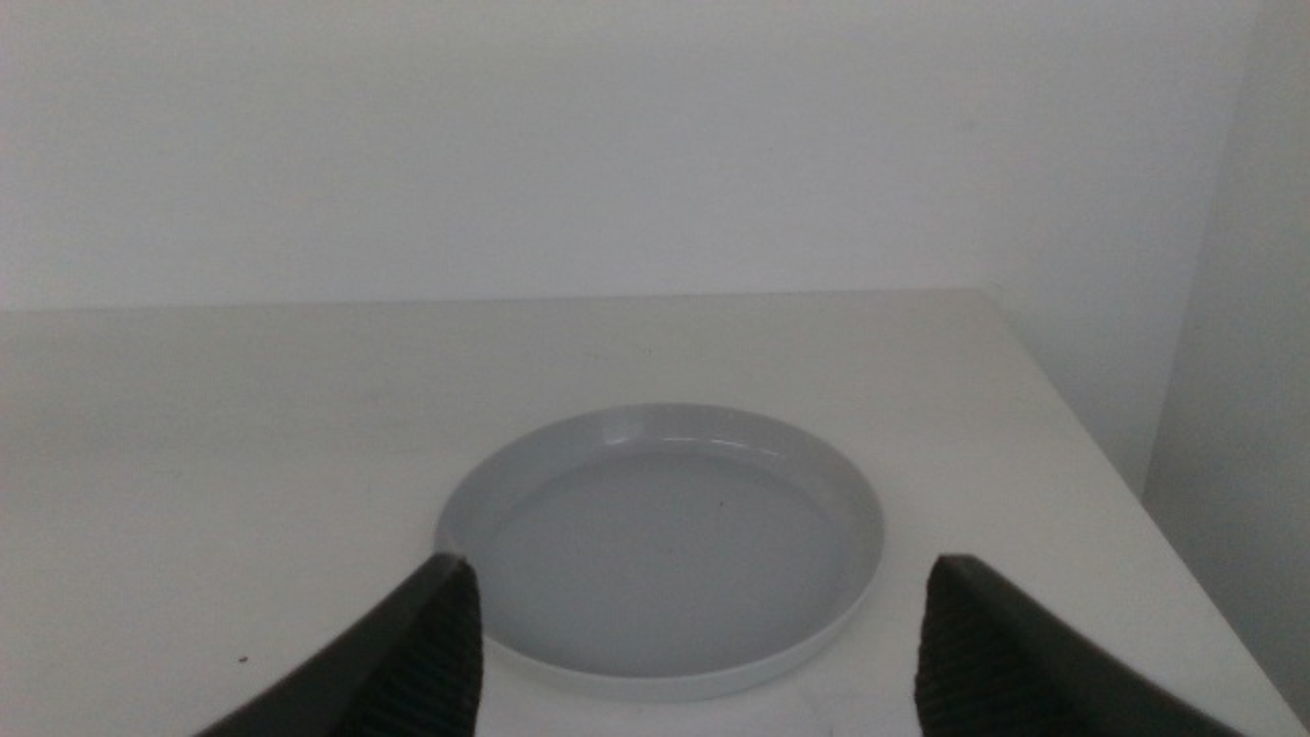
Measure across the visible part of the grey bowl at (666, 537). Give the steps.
Real size ≈ 18.0 cm
Opposite edges: (437, 530), (875, 571)
Apparent size = sqrt((875 - 437)^2 + (571 - 530)^2) = 440 px
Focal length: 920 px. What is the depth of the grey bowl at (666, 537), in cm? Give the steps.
Distance = focal length * real size / apparent size = 920 * 18.0 / 440 = 37.6 cm
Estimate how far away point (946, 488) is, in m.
0.430
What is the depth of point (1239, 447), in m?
0.572
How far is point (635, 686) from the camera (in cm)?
31.3
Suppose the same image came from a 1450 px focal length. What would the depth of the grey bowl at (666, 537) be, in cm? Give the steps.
Distance = focal length * real size / apparent size = 1450 * 18.0 / 440 = 59.3 cm
